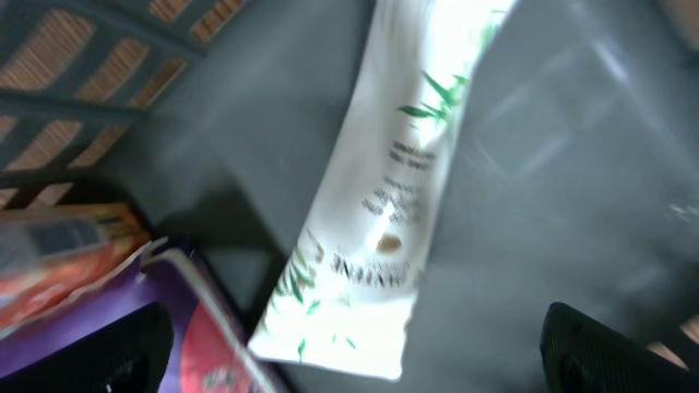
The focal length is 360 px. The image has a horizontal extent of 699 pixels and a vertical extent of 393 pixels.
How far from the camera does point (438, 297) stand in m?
0.20

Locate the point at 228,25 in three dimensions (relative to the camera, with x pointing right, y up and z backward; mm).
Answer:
(-62, 86, -176)

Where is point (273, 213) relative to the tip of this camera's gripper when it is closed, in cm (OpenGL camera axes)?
(-4.3, 2.5, -10.4)

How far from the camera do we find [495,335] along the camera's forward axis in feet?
0.67

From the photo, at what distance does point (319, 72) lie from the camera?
0.595 feet

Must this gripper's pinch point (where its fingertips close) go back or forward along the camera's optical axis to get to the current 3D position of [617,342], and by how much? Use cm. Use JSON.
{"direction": "back", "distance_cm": 2.7}

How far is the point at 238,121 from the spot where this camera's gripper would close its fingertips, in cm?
13.4

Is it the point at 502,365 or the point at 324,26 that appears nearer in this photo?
the point at 324,26

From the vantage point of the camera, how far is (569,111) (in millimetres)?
175

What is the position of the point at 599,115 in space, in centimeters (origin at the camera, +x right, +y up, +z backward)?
(12.3, 4.1, -17.4)

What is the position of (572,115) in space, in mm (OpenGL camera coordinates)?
(110, 41, -175)

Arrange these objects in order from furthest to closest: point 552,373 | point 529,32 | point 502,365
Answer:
point 502,365, point 529,32, point 552,373

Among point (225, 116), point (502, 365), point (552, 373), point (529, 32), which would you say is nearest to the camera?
point (552, 373)

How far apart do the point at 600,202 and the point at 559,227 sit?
0.079 ft

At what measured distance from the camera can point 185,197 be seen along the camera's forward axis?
200 millimetres

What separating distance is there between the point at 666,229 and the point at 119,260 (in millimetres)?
291

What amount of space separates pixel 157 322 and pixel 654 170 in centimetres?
22.9

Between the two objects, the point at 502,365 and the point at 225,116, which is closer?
the point at 225,116

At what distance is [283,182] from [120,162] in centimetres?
9.1

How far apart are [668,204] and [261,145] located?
8.64 inches

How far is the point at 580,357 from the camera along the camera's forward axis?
0.241 feet

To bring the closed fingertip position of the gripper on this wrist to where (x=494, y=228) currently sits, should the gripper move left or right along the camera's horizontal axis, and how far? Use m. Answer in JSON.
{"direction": "right", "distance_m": 0.078}

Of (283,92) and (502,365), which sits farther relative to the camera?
(502,365)

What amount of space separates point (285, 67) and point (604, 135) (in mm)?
165

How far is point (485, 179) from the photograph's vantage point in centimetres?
18.5

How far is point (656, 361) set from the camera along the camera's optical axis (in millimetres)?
63

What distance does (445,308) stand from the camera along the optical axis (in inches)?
7.94
